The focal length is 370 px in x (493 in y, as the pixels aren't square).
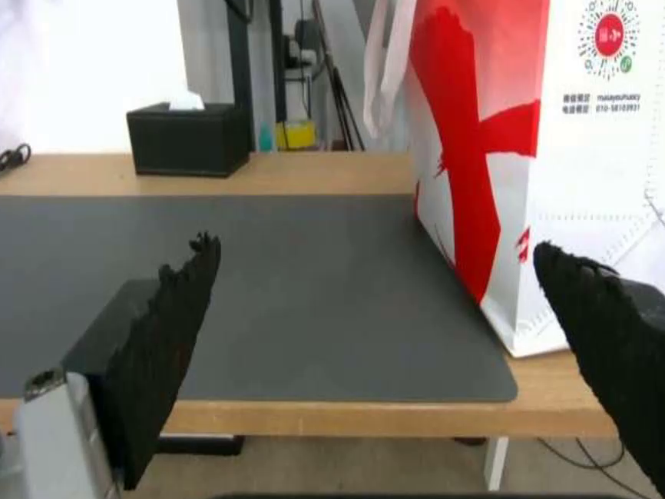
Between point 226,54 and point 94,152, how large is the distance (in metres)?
0.397

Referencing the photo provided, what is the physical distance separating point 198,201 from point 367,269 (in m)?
0.342

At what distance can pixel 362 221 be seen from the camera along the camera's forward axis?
21.83 inches

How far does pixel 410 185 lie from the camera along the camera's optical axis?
67.1 centimetres

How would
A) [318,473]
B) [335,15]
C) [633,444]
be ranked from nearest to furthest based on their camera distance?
[633,444] < [318,473] < [335,15]

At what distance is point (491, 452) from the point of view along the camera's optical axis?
1156 mm

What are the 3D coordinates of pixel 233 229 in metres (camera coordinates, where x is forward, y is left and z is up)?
(0.549, 0.143, 0.022)

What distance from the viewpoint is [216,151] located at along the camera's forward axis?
727 mm

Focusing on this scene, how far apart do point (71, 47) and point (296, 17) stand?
222.6 centimetres

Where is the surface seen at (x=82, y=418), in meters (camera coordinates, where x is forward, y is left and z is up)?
(0.063, 0.041, -0.021)

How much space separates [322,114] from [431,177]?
2.636 m

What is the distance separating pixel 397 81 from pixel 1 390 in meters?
0.392

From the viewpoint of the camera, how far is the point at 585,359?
0.097 meters

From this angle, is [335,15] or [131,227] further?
[335,15]

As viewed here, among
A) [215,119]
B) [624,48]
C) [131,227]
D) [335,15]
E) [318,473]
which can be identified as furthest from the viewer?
[335,15]

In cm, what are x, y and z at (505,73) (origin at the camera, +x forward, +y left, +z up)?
(27.6, -13.2, 10.0)

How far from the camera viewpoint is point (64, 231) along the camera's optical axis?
0.562 metres

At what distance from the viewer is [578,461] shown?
1232 mm

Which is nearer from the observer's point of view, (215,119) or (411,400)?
(411,400)

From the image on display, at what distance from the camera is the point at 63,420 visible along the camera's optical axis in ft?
0.197

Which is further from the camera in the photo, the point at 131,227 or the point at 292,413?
the point at 131,227

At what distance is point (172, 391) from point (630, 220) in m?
0.338

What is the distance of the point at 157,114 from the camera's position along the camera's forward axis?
28.72 inches
